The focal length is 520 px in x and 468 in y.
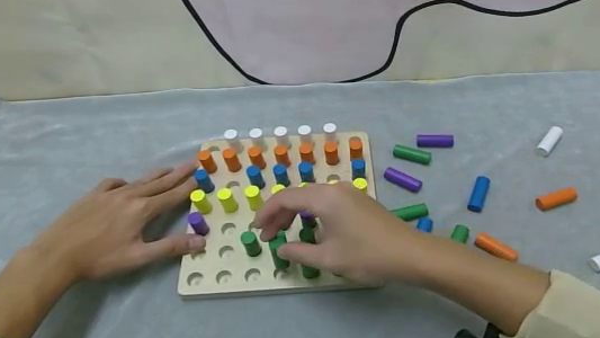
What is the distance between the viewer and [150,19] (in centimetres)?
60.1

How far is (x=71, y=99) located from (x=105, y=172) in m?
0.156

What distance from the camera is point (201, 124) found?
0.638 meters

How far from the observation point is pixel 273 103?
0.649 metres

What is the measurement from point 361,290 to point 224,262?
13.1 centimetres

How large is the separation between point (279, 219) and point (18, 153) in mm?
385

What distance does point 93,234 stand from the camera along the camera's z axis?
0.489 m

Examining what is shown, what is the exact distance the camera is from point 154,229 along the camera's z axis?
1.828 feet

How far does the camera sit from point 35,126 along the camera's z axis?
0.675m

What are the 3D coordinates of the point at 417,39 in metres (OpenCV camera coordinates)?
(0.141, -0.170, 0.598)

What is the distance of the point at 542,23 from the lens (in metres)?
0.583

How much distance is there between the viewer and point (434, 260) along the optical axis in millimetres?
369

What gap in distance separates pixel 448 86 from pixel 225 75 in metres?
0.282

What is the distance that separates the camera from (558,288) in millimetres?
335

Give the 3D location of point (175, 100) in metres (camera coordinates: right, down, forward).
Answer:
(-0.157, -0.098, 0.673)

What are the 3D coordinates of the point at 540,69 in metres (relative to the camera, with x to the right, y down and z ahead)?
(0.307, -0.140, 0.633)

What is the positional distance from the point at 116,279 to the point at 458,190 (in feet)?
1.136

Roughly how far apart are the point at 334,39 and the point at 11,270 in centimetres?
39.8
